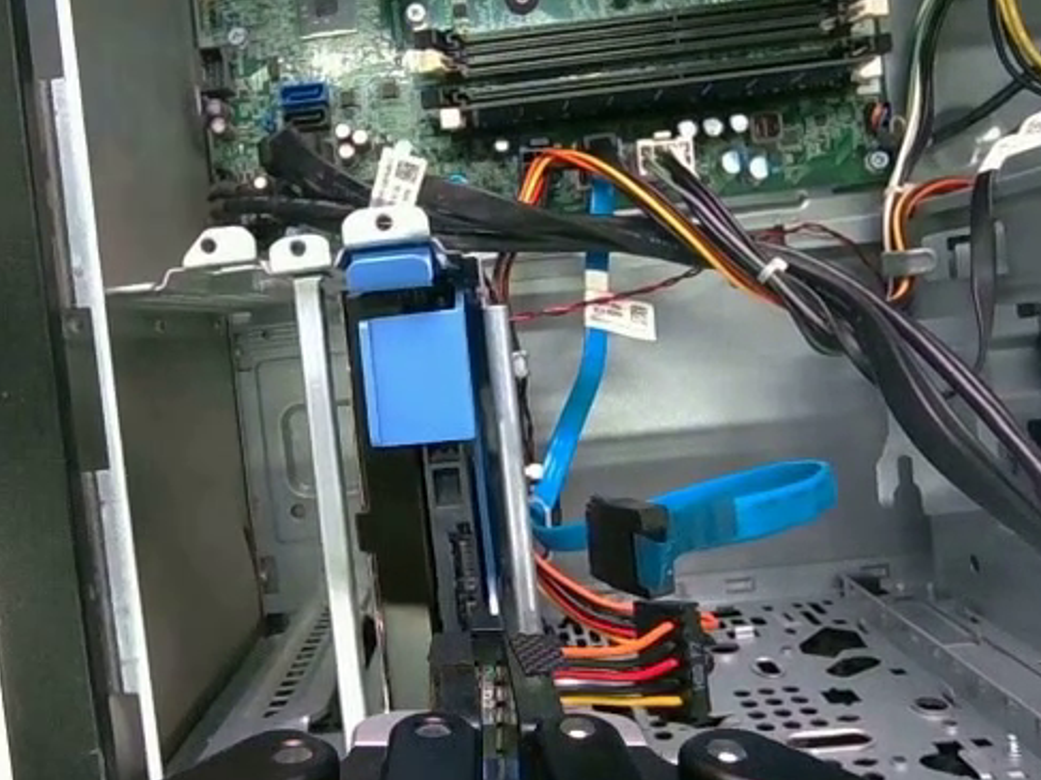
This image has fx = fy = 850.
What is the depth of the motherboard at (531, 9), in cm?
29.9
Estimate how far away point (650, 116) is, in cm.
30.0
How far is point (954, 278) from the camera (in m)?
0.253
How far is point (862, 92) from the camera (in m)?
0.300
